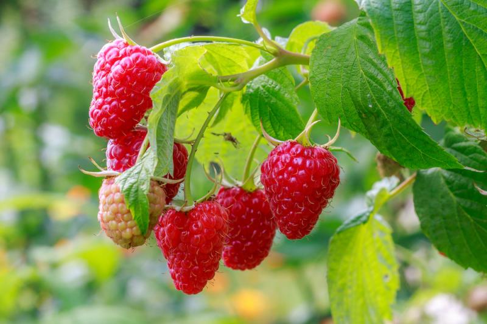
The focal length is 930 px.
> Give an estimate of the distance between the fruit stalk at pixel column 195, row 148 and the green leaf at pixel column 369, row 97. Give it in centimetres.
About 4.5 centimetres, straight-line.
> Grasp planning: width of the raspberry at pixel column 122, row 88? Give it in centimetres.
Approximately 1.5 centimetres.
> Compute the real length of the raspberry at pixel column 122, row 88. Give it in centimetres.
I'd put the raspberry at pixel column 122, row 88 at 2.4 centimetres.
